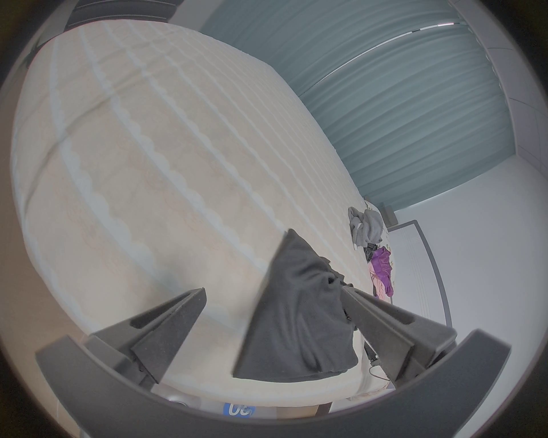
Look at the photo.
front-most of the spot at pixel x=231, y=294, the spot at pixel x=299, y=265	spot at pixel x=231, y=294
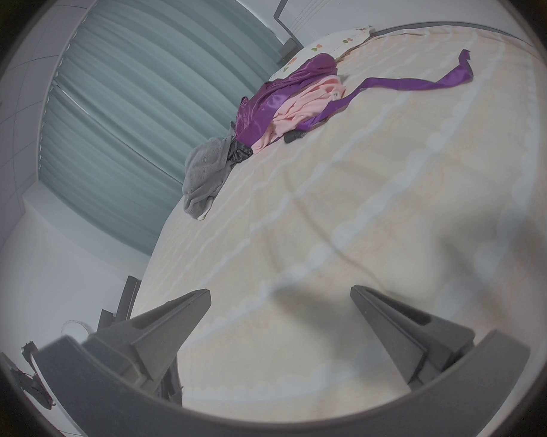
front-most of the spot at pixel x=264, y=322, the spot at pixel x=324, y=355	spot at pixel x=324, y=355
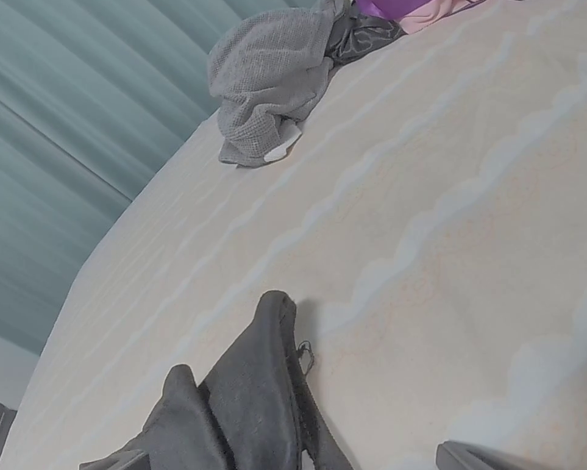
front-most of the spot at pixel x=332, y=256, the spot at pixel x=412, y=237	spot at pixel x=412, y=237
